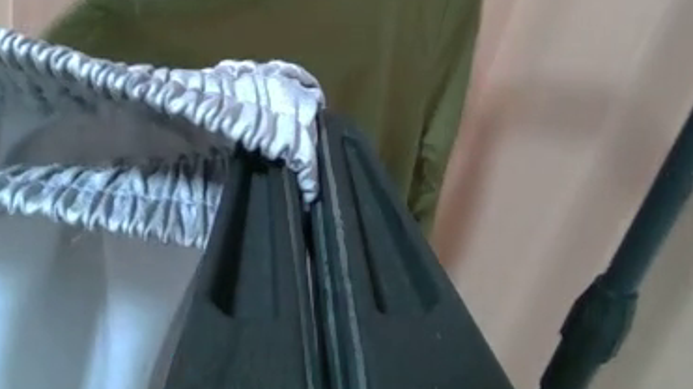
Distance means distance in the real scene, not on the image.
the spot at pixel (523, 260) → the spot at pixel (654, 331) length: 16.4 centimetres
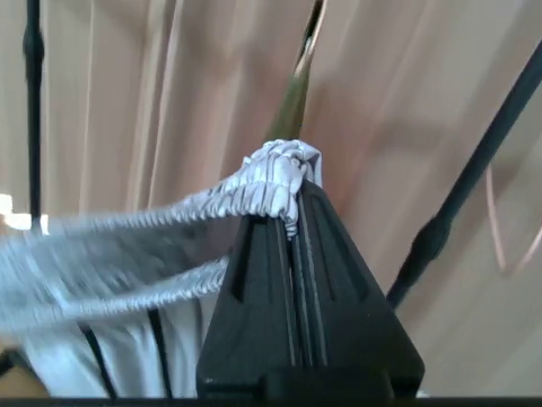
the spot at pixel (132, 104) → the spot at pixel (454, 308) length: 88.1 centimetres
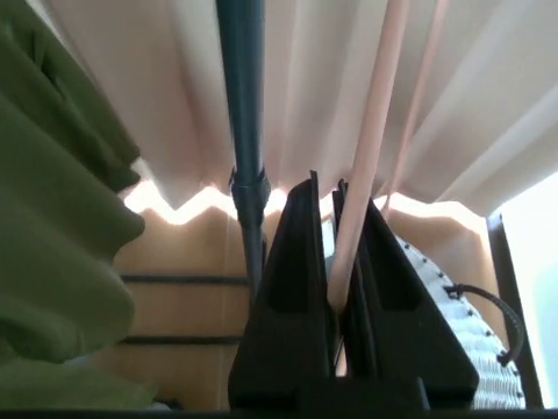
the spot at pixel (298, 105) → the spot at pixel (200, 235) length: 48.1 centimetres
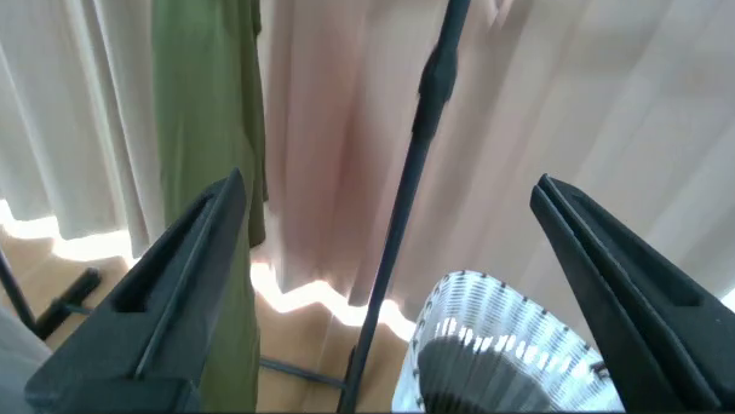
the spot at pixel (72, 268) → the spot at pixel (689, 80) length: 138.9 centimetres
